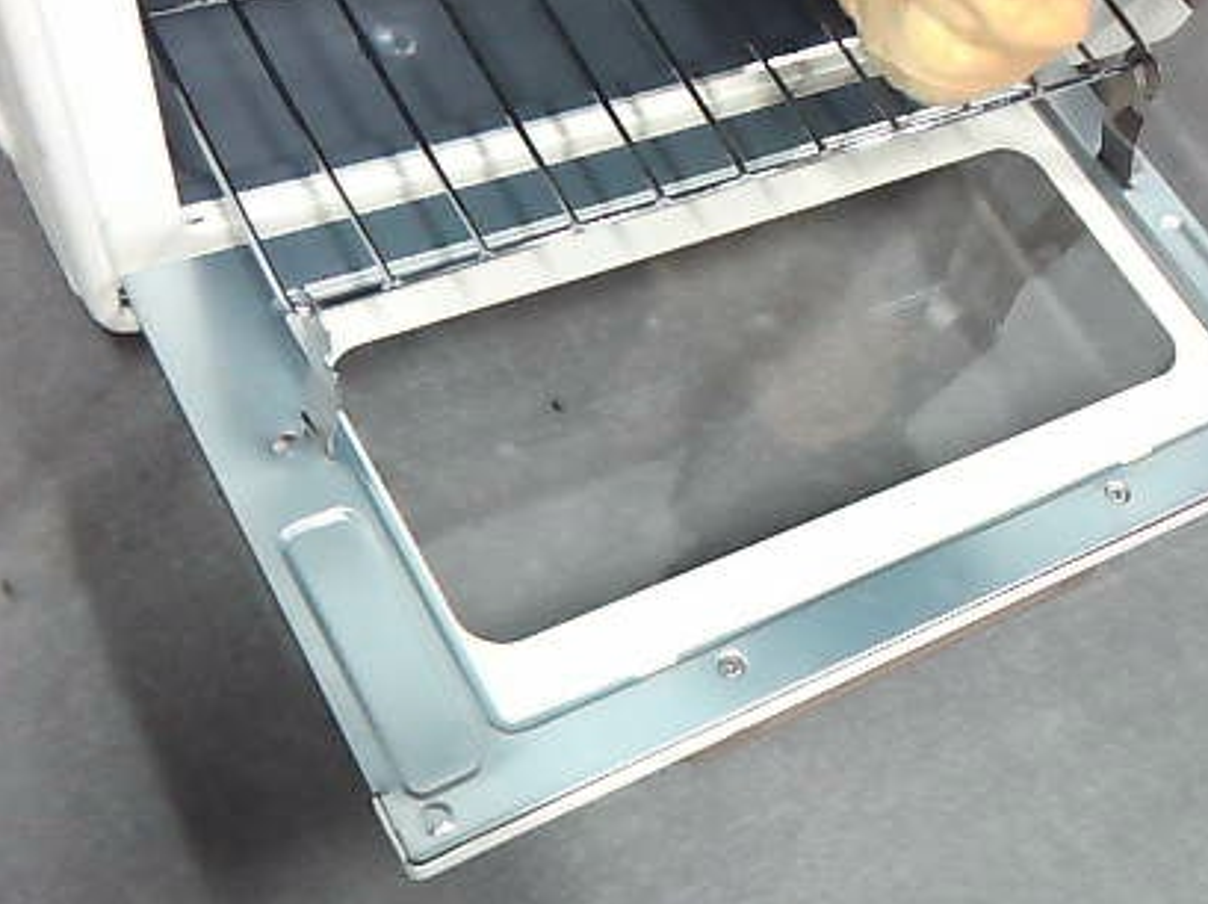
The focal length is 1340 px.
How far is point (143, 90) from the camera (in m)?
0.276
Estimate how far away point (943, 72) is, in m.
0.324
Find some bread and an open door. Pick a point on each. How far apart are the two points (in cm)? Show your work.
Bread: pixel (955, 1), depth: about 30.9 cm
Open door: pixel (733, 666), depth: about 31.1 cm
Difference across the image: about 16.1 cm
Depth difference = 31.1 - 30.9 = 0.2 cm
Straight-line distance = sqrt(difference across the image^2 + depth difference^2) = sqrt(16.1^2 + 0.2^2) = 16.1 cm
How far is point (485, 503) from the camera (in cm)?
36.2
